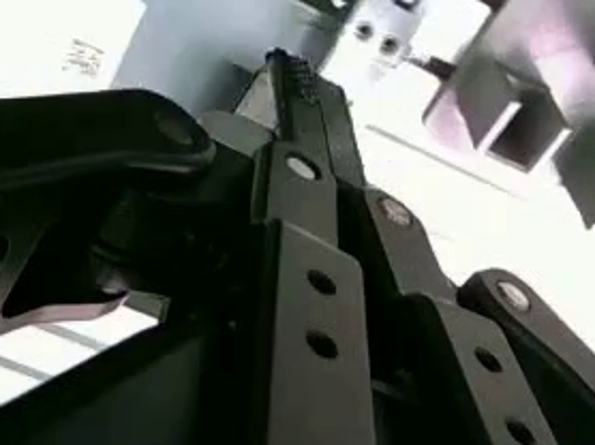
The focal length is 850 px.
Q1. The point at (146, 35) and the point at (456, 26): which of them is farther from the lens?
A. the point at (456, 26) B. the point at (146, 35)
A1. A.

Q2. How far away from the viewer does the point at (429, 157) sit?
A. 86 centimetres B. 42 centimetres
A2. B.

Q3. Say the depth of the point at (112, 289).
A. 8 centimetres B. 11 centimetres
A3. B.

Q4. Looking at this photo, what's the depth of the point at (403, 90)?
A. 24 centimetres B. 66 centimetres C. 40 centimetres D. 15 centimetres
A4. C.

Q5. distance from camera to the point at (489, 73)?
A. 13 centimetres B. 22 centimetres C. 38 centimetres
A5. C.

